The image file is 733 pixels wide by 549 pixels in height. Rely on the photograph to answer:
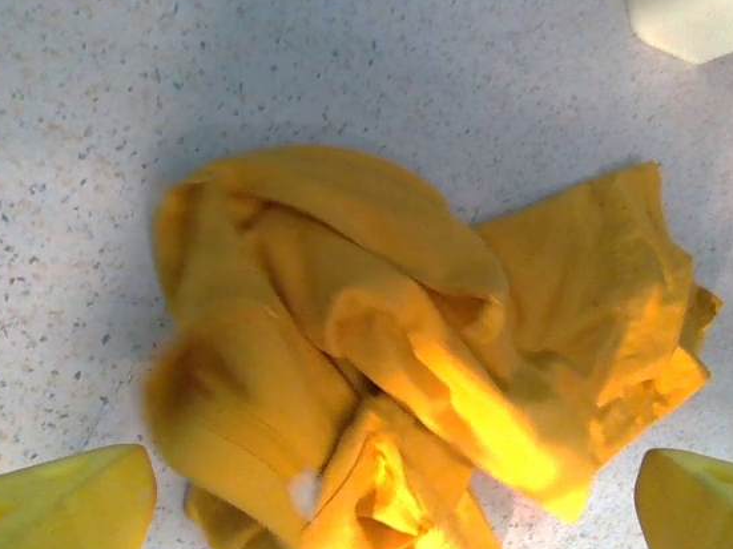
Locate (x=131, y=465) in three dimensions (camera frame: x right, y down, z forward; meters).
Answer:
(-0.040, 0.032, 0.088)

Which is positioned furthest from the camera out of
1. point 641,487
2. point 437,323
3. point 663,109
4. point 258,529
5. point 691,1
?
point 663,109

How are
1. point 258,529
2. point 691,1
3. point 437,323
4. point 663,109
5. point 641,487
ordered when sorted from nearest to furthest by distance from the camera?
point 641,487 → point 258,529 → point 437,323 → point 691,1 → point 663,109

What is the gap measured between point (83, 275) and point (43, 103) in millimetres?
76

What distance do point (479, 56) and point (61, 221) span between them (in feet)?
0.874

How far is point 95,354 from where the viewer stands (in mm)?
231

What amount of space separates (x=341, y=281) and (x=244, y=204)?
0.057 meters

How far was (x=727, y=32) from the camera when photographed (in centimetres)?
40.7

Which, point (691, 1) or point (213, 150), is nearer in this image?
point (213, 150)

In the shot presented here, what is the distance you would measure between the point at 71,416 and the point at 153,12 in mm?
190

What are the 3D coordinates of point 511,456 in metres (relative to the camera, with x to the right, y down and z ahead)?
(0.079, 0.099, 0.276)

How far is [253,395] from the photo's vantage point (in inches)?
7.75

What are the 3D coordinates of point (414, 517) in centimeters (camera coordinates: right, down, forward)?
(2.4, 11.9, 24.9)

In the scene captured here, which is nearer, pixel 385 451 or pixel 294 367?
pixel 294 367

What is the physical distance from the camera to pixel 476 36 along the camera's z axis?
1.124 feet

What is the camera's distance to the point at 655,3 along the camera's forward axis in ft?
1.312

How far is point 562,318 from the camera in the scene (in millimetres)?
336

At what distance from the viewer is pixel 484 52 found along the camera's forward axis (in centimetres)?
34.5

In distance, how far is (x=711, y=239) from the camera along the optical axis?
455 millimetres

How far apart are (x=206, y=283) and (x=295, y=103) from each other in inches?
4.79

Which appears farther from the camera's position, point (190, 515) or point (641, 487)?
point (190, 515)

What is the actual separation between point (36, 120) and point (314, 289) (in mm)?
140

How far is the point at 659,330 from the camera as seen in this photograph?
1.198 ft
